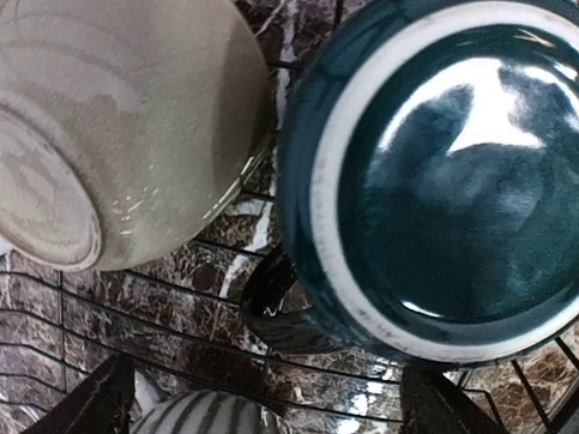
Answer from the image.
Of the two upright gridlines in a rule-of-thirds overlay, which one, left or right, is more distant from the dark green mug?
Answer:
left
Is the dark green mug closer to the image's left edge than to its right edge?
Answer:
no
